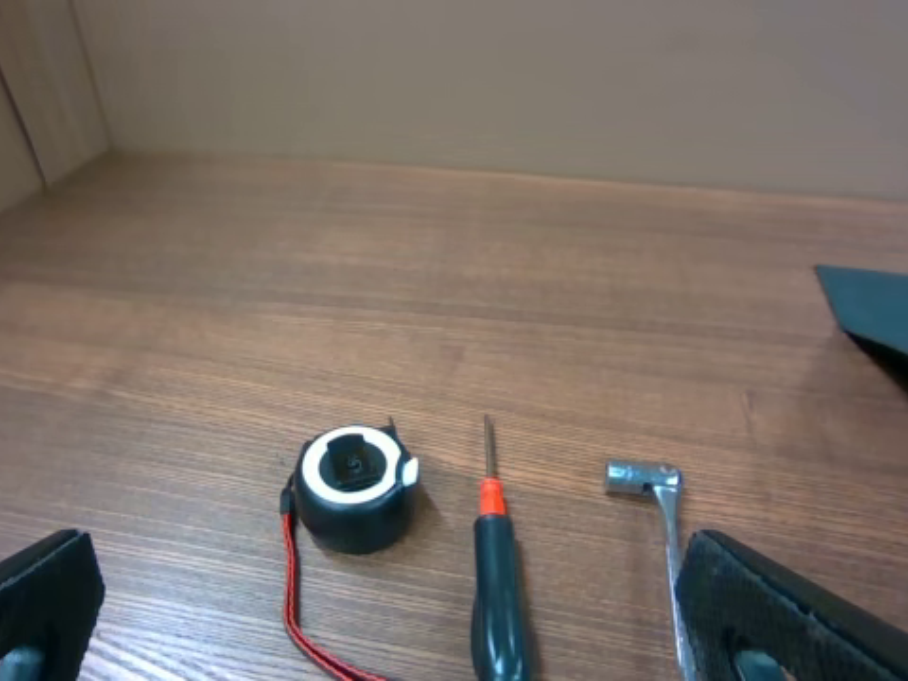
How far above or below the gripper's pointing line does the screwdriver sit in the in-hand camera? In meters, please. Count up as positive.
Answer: -0.124
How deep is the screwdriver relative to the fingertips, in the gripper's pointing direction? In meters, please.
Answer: 0.077
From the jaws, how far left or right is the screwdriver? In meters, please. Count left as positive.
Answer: -0.038
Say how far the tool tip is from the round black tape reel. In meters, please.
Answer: 0.177
